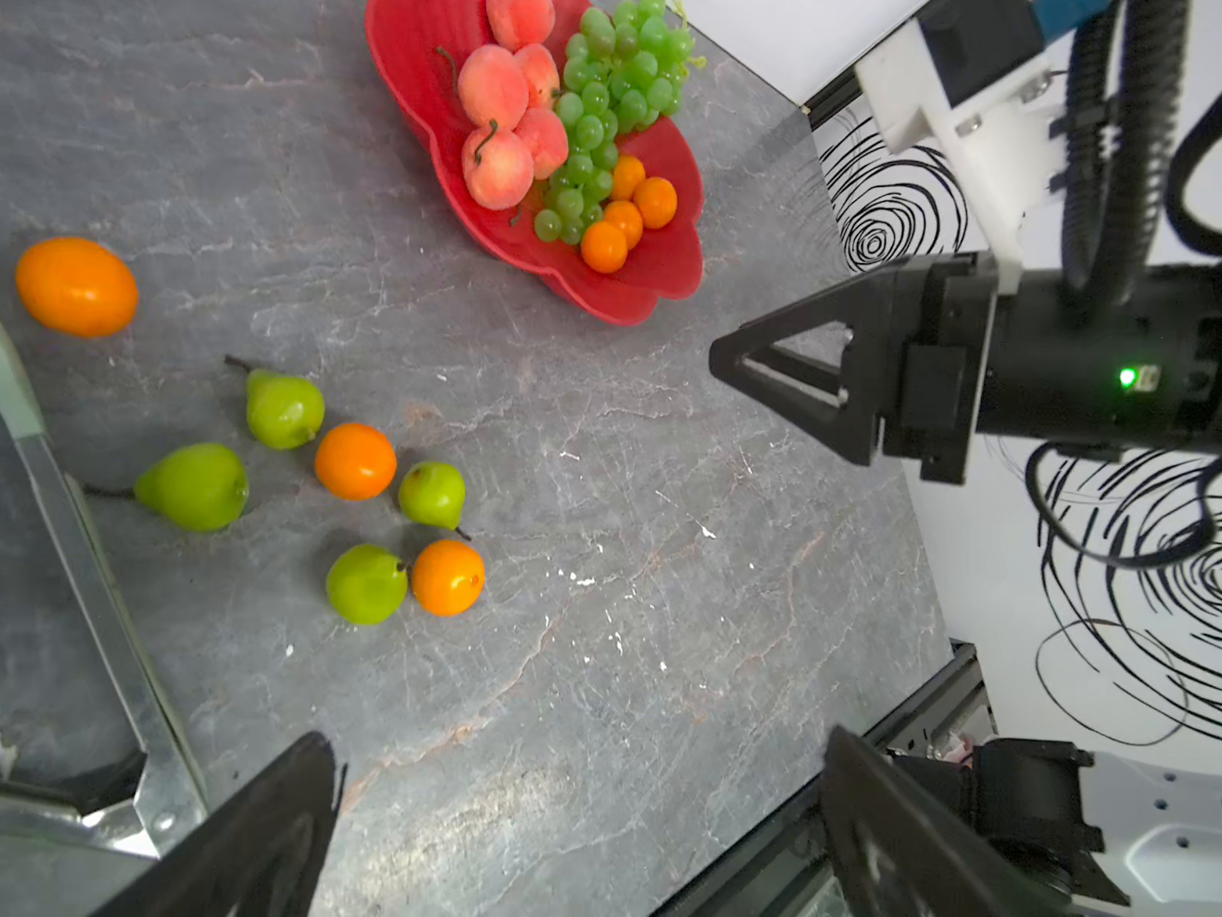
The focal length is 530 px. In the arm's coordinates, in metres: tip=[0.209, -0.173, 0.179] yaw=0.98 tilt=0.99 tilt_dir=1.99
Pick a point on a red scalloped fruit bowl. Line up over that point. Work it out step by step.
Red scalloped fruit bowl: at (422, 11)
Where the gripper would land: (324, 689)
Offset right in the picture ≈ -0.003 m
Offset up in the picture ≈ 0.338 m
Picture right, in the arm's axes = (cos(yaw), sin(yaw)) = (cos(0.98), sin(0.98)) = (0.557, 0.830)
Picture up, in the arm's axes = (-sin(yaw), cos(yaw)) = (-0.830, 0.557)
Move = offset right · picture right + offset up · picture up = -0.003 · (0.557, 0.830) + 0.338 · (-0.830, 0.557) = (-0.282, 0.186) m
Goal = tip + move = (0.209, -0.173) + (-0.282, 0.186) = (-0.073, 0.013) m
Length of the move = √((-0.282)² + 0.186²) = 0.338 m
Already lined up (within 0.02 m)? 0.338 ≥ 0.02, so no
